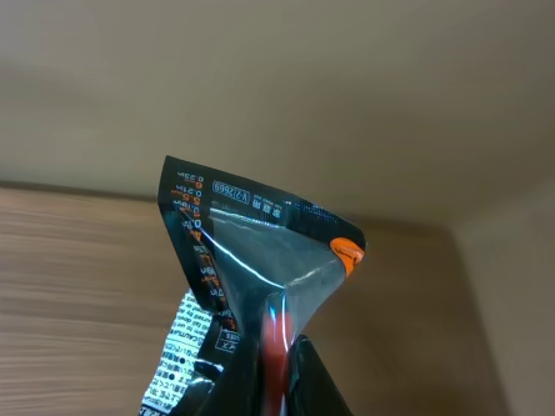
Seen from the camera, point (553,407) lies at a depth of 48 centimeters.
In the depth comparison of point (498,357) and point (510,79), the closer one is point (510,79).
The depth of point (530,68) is 31 centimeters.
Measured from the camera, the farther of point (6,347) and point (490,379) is point (490,379).
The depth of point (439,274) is 57 centimeters.
